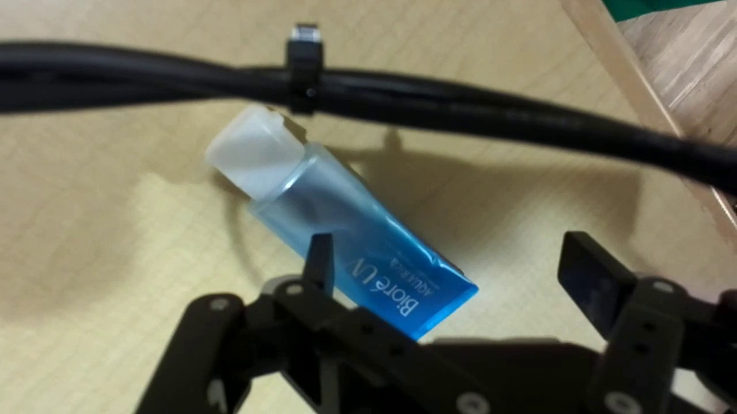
(1) At which pixel can you see the blue tube, and how far away, in centimetres?
Solution: x=363, y=224, 18.5 cm
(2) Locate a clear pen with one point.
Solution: Not in view.
